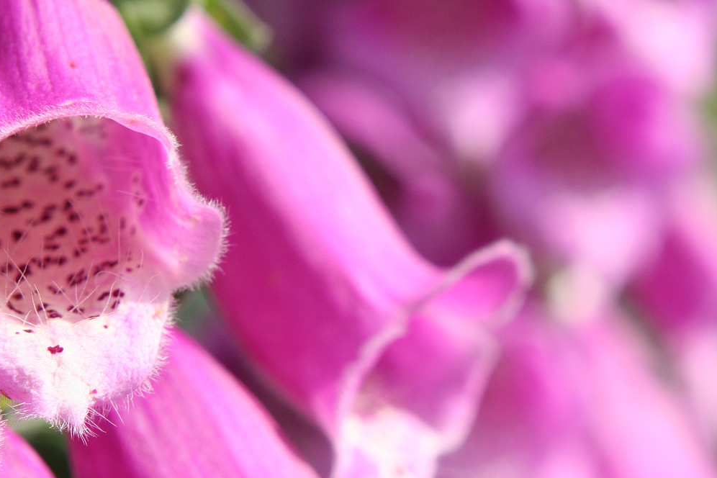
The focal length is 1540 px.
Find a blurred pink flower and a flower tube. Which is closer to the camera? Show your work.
Blurred pink flower: pixel (716, 301), depth: about 22.3 cm
Flower tube: pixel (335, 274), depth: about 13.5 cm
Comparison: 13.5 < 22.3
Answer: flower tube
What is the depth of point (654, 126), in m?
0.19
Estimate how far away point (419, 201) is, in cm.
18.1
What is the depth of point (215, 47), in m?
0.14
